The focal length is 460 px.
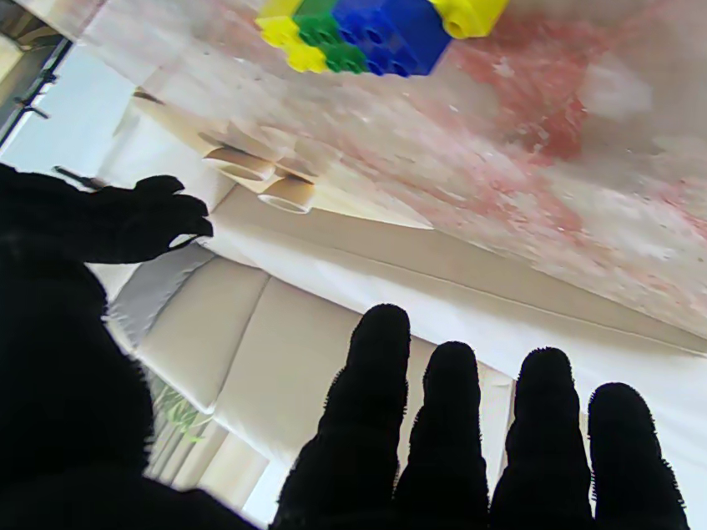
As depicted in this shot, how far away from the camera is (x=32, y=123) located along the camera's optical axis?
1649mm

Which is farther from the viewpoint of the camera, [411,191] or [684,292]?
[411,191]

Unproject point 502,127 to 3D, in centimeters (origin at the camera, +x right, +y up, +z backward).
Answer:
(8.8, 8.1, -26.2)

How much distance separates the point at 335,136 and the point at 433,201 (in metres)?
0.117

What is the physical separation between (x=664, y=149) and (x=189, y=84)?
1.770ft

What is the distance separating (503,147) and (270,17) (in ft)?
0.505

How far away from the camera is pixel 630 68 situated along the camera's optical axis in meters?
0.165

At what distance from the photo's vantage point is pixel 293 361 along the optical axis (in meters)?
0.643

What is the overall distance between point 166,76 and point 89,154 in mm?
1015

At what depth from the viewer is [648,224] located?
266mm

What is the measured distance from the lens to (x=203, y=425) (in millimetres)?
672

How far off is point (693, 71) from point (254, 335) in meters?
0.637

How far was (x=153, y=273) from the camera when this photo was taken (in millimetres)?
887

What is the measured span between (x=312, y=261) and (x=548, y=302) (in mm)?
346

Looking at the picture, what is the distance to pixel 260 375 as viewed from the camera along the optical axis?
26.03 inches

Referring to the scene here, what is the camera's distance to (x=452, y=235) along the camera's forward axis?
0.570 meters

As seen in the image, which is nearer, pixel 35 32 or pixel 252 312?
pixel 252 312

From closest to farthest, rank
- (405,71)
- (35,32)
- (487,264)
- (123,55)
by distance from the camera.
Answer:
(405,71), (487,264), (123,55), (35,32)

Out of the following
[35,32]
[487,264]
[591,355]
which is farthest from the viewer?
[35,32]

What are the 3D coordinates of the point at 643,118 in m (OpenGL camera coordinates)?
(0.127, 0.065, -0.185)

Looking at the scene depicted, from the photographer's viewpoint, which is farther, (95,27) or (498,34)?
(95,27)

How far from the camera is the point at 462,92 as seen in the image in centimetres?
25.1

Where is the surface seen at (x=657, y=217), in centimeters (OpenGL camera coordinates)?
(18.2, 2.9, -25.2)
